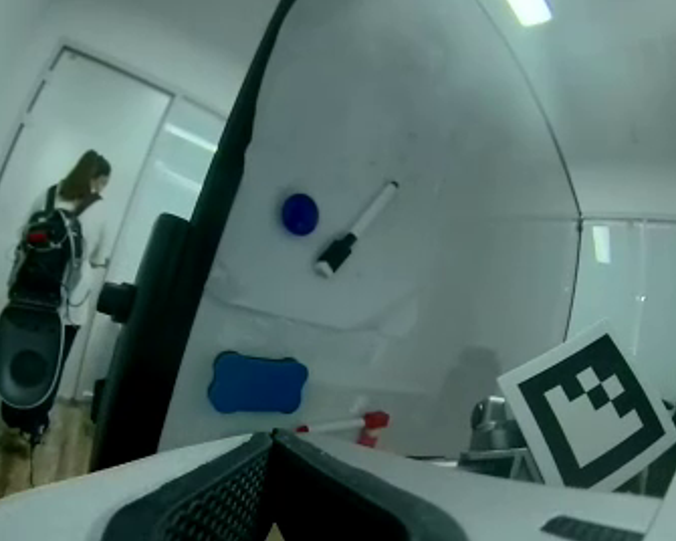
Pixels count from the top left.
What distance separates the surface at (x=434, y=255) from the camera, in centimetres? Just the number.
33.3
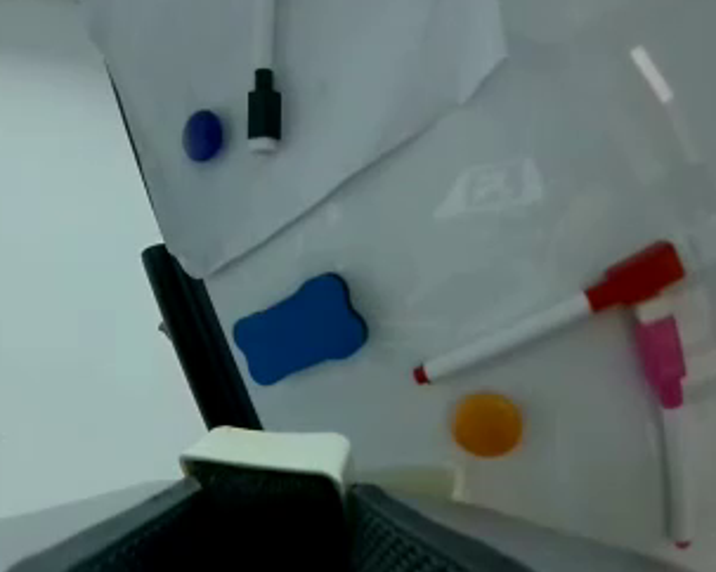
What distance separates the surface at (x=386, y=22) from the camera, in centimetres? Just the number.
13.7
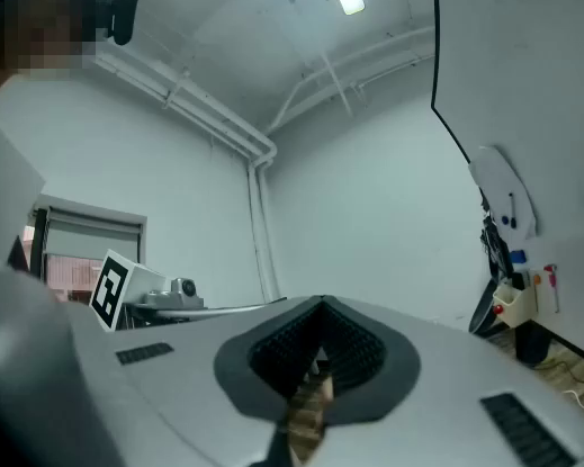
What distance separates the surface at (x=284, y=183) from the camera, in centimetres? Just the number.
236.5
